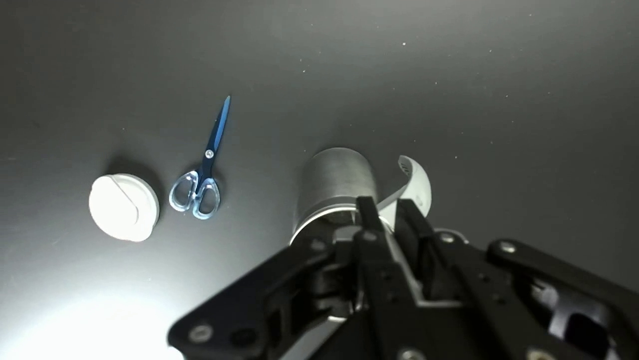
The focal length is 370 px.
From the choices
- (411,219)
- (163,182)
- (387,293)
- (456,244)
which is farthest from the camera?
(163,182)

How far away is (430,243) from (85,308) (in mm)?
575

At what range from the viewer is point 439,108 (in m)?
0.45

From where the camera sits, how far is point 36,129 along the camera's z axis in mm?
466

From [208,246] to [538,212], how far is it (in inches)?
17.40

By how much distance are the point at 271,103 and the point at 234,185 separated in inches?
4.63

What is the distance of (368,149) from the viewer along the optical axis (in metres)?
0.46

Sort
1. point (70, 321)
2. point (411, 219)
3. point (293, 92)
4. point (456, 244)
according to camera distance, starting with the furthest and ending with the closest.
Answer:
point (70, 321)
point (293, 92)
point (411, 219)
point (456, 244)

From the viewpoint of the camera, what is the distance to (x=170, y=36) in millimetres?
434

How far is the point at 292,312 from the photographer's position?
0.12 meters

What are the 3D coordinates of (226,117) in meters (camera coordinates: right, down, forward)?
(-0.118, -0.080, 0.457)

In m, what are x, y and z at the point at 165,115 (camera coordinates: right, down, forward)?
(-0.195, -0.083, 0.458)

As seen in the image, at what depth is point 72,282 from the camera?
0.52 metres

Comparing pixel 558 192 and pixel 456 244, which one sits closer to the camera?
pixel 456 244

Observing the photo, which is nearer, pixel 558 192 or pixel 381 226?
pixel 381 226

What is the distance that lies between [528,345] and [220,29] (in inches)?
17.56

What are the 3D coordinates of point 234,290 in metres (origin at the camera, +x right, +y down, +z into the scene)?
(-0.023, 0.029, 0.098)

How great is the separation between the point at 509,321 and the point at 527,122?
1.448 feet

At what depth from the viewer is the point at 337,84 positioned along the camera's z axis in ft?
1.46

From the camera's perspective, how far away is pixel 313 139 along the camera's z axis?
0.46 meters

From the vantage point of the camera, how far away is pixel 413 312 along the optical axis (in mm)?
83

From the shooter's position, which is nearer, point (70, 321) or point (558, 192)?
point (558, 192)

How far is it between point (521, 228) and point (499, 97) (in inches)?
6.96
